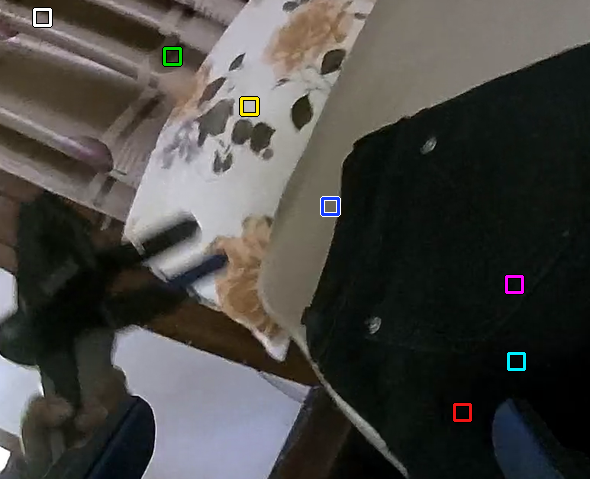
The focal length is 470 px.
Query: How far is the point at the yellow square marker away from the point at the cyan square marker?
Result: It's about 68.4 cm.
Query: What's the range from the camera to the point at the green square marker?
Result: That's 105.4 cm.
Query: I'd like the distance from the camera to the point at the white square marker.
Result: Its depth is about 94.0 cm.
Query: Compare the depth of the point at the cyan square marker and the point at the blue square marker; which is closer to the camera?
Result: the point at the cyan square marker
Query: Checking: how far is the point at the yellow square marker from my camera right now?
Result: It's about 77.3 cm away.
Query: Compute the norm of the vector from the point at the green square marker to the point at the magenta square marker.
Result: That's roughly 106.0 cm.
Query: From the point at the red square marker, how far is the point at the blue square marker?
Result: Looks like 33.2 cm.
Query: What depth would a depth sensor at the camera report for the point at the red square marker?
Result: It's 18.3 cm away.
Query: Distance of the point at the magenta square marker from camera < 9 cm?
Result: no
